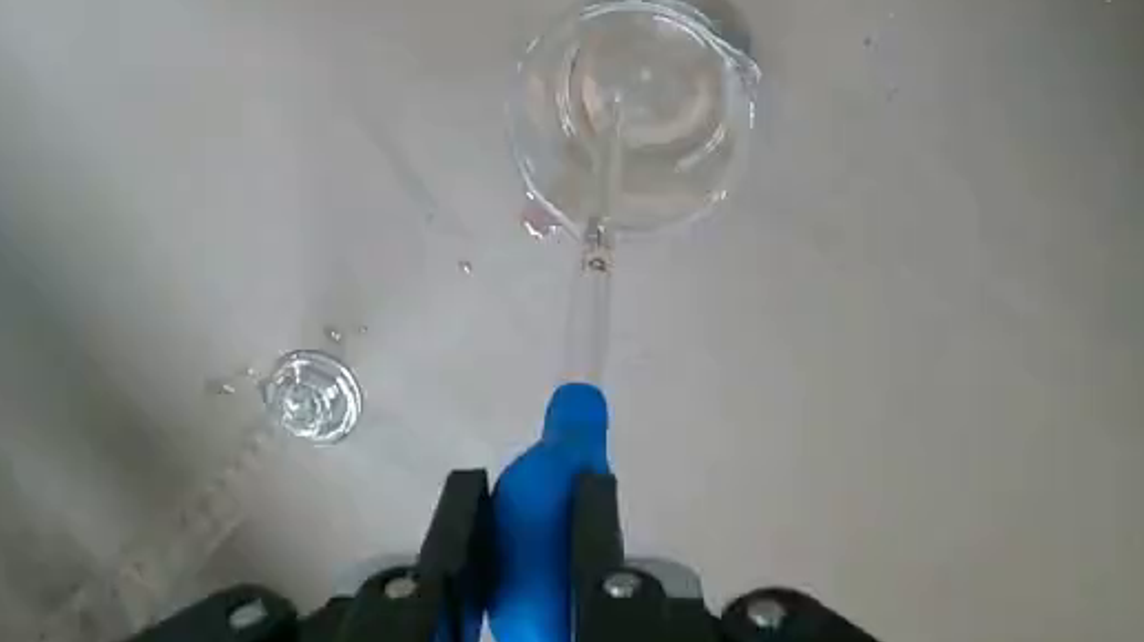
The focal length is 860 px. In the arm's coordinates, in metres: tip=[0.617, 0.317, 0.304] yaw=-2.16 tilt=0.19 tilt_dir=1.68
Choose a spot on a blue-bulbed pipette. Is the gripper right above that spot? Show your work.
Blue-bulbed pipette: pixel (532, 543)
Where the gripper would land: (535, 512)
Error right in the image ≈ 0.003 m
Error up in the image ≈ 0.004 m
Image right, in the arm's axes = (cos(yaw), sin(yaw)) = (cos(-2.16), sin(-2.16)) = (-0.556, -0.831)
Image up, in the arm's axes = (-sin(yaw), cos(yaw)) = (0.831, -0.556)
Move = error right × image right + error up × image up = 0.003 × (-0.556, -0.831) + 0.004 × (0.831, -0.556) = (0.002, -0.005) m
Goal = tip + move = (0.617, 0.317) + (0.002, -0.005) = (0.619, 0.312) m
Length of the move = √(0.002² + (-0.005)²) = 0.005 m
Lined up (within 0.02 m)? 0.005 < 0.02, so yes
